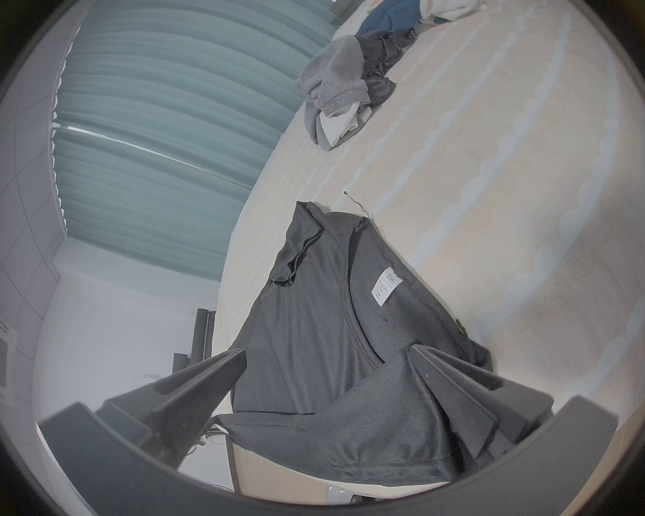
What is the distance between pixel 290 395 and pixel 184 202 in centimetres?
199.2

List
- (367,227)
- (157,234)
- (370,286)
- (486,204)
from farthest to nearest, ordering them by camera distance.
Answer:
(157,234)
(367,227)
(370,286)
(486,204)

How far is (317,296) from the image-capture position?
24.0 centimetres

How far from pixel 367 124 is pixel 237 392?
2.189 ft

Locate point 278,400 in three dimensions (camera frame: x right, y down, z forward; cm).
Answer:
(-7.0, 22.2, 23.3)

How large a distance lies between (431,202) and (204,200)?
6.406ft

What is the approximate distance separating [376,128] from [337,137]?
0.081 meters

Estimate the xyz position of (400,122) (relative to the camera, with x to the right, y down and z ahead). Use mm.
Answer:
(107, -185, 200)

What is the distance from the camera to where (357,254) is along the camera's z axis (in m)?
0.205

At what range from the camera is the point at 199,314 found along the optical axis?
6.751 feet

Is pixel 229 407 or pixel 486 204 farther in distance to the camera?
pixel 229 407

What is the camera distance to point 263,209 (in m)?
0.684

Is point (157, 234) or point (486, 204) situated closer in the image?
point (486, 204)

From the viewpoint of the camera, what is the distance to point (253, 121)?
3.784ft

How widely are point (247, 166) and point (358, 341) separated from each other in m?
1.681

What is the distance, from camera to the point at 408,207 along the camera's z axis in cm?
16.8

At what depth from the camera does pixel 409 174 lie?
0.174 m

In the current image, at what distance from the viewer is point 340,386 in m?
0.155

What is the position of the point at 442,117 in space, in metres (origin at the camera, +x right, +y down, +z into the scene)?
(0.134, -0.158, 0.147)

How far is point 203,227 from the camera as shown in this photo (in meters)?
1.767

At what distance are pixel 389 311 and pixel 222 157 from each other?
171.9cm

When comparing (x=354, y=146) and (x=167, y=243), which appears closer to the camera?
(x=354, y=146)

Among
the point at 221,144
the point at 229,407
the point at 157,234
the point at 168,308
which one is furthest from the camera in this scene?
the point at 168,308
